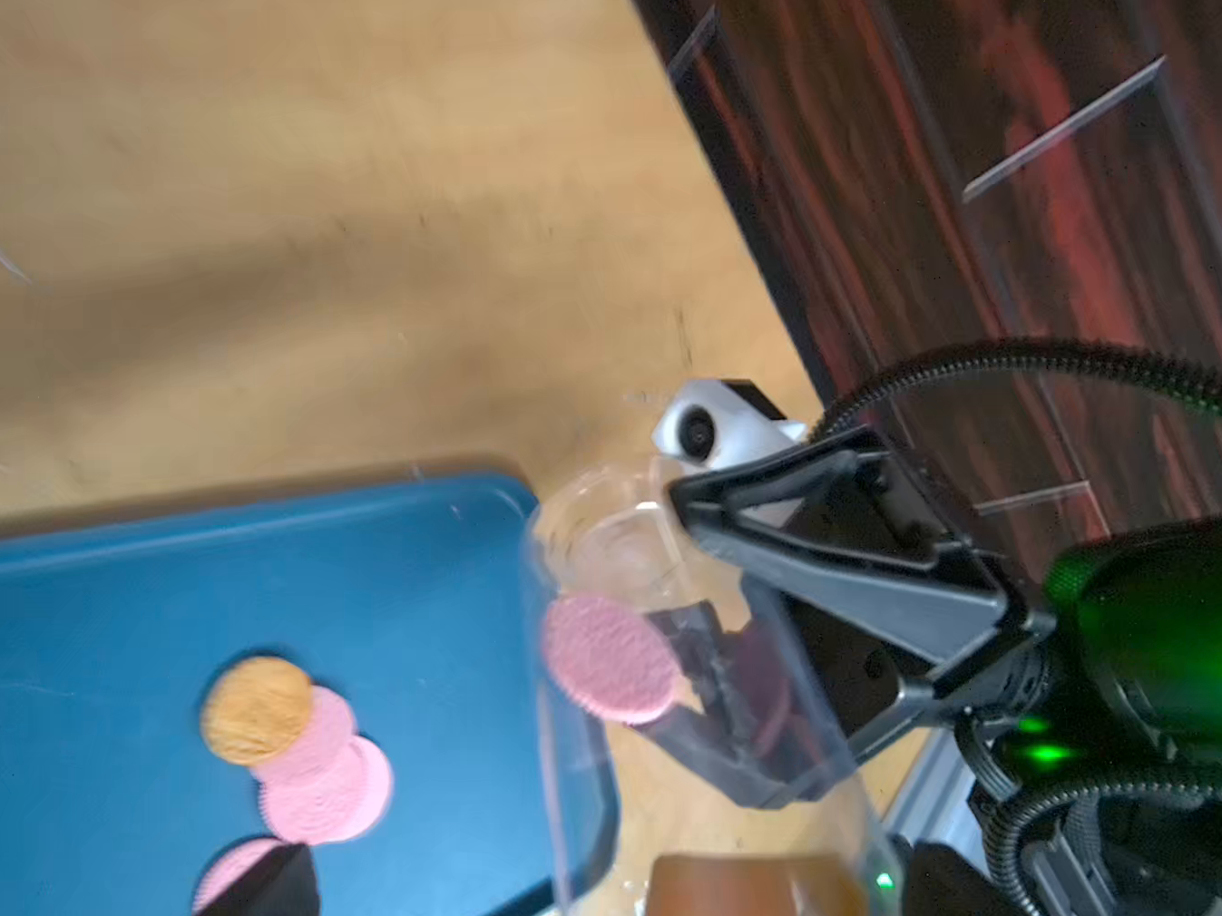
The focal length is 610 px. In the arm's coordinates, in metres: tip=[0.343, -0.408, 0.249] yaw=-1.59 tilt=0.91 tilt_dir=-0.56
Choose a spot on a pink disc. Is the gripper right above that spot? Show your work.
Pink disc: pixel (313, 754)
Where the gripper would land: (323, 771)
Offset right in the picture ≈ -0.005 m
Offset up in the picture ≈ 0.007 m
Picture right, in the arm's axes = (cos(yaw), sin(yaw)) = (cos(-1.59), sin(-1.59)) = (-0.019, -1.000)
Picture up, in the arm's axes = (-sin(yaw), cos(yaw)) = (1.000, -0.019)
Move = offset right × picture right + offset up × picture up = -0.005 × (-0.019, -1.000) + 0.007 × (1.000, -0.019) = (0.007, 0.005) m
Goal = tip + move = (0.343, -0.408) + (0.007, 0.005) = (0.350, -0.403) m
Length of the move = √(0.007² + 0.005²) = 0.009 m
Lined up (within 0.02 m)? 0.009 < 0.02, so yes
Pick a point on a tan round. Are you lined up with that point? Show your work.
Tan round: pixel (259, 700)
Where the gripper would land: (323, 771)
Offset right in the picture ≈ -0.030 m
Offset up in the picture ≈ 0.029 m
Picture right, in the arm's axes = (cos(yaw), sin(yaw)) = (cos(-1.59), sin(-1.59)) = (-0.019, -1.000)
Picture up, in the arm's axes = (-sin(yaw), cos(yaw)) = (1.000, -0.019)
Move = offset right × picture right + offset up × picture up = -0.030 × (-0.019, -1.000) + 0.029 × (1.000, -0.019) = (0.030, 0.029) m
Goal = tip + move = (0.343, -0.408) + (0.030, 0.029) = (0.373, -0.379) m
Length of the move = √(0.030² + 0.029²) = 0.042 m
Lined up (within 0.02 m)? 0.042 ≥ 0.02, so no
